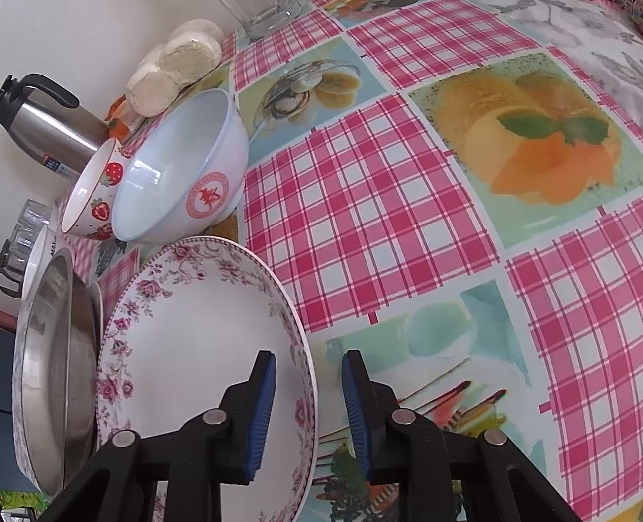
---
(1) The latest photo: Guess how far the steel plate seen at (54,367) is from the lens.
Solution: 21.5 cm
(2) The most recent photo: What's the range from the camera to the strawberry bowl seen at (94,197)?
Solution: 21.1 cm
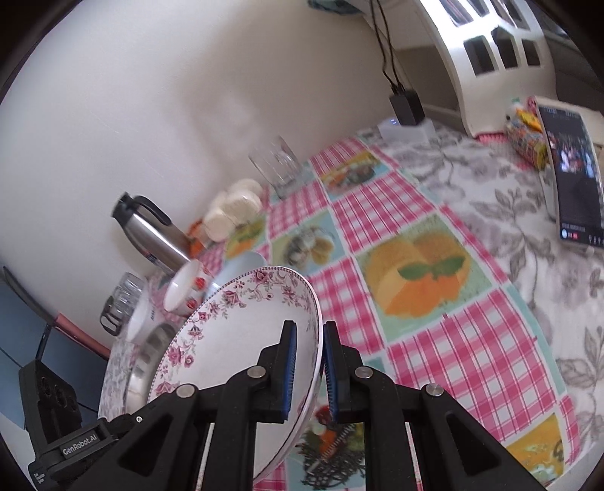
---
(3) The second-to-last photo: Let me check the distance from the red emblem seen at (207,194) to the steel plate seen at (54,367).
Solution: 27.4 cm
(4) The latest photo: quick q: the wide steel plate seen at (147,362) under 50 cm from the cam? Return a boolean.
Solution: True
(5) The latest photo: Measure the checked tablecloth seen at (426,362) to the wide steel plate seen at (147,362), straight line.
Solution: 42.8 cm
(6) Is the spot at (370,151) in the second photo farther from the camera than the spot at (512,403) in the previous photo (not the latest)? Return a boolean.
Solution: True
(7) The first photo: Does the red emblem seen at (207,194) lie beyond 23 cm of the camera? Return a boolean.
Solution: False
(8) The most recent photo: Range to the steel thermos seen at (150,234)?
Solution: 50.9 cm
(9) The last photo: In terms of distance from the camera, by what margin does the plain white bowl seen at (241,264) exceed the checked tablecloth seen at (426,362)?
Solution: 15.8 cm
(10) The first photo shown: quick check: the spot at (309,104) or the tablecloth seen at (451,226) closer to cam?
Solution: The tablecloth seen at (451,226)
